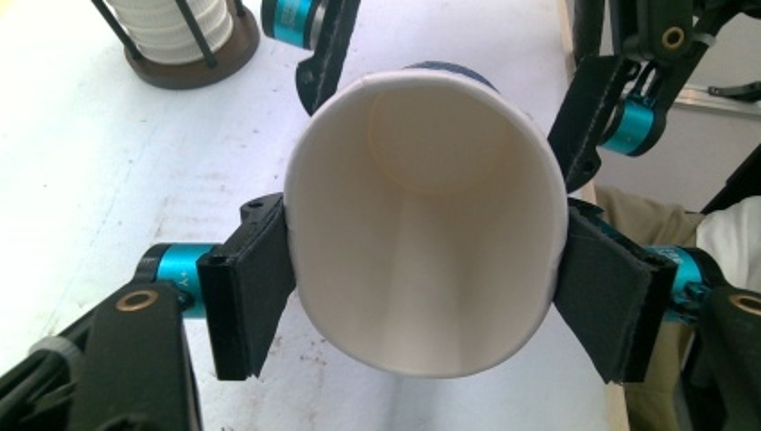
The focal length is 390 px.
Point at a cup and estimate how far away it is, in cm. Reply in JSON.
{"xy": [426, 205], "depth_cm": 16.2}
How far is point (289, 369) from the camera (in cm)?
20.1
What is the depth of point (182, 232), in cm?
24.3
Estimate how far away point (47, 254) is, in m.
0.239
